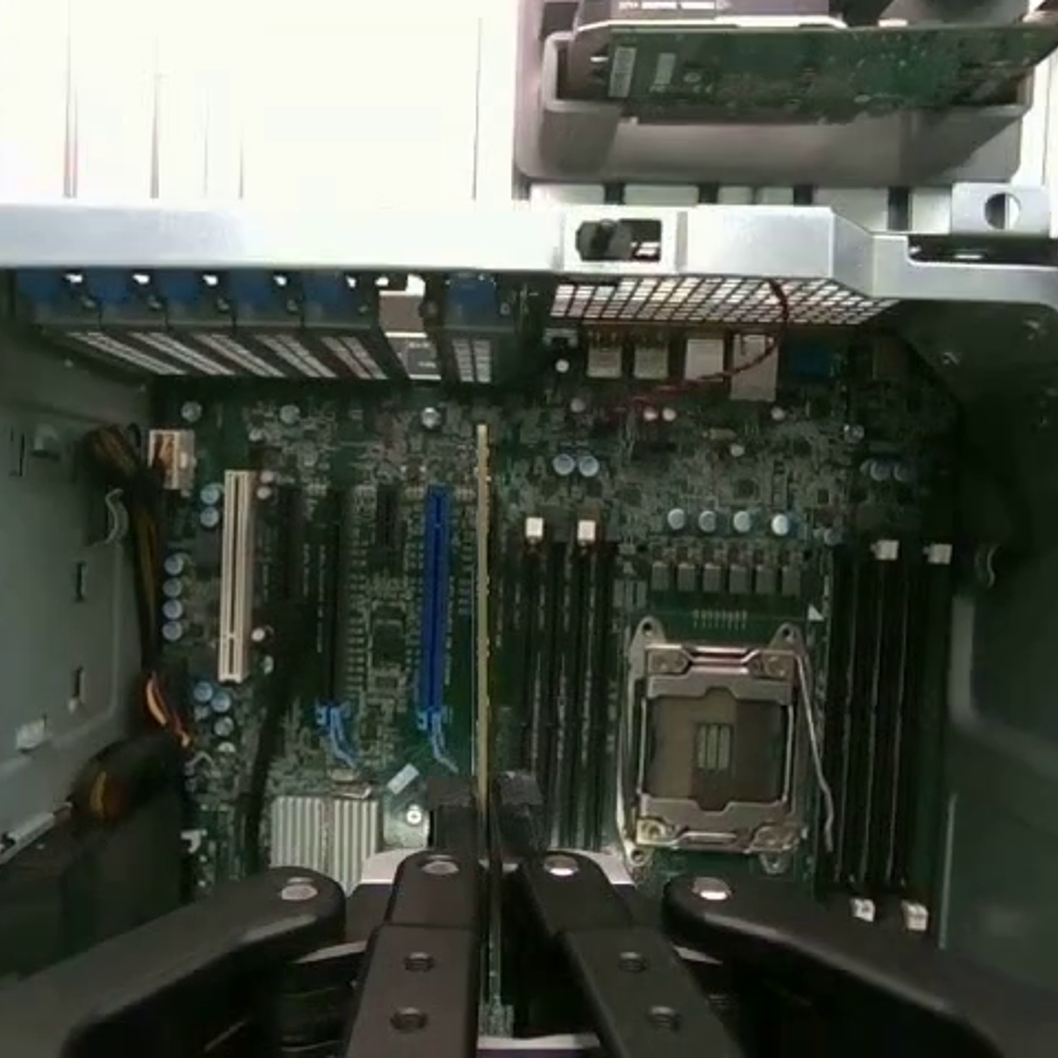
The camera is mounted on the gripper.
Q: What should the robot do to move the motherboard at pixel [580, 574] to where the processor socket at pixel [713, 743] is? Give the distances along the camera's left/right, up/down and forward/back. (Unit: centimetres) No need to be exact. Count right and down and forward as positive.
A: (5, 7, 0)
Q: Is the processor socket narrow enough for gripper fingers that max out at 4cm?
A: nope
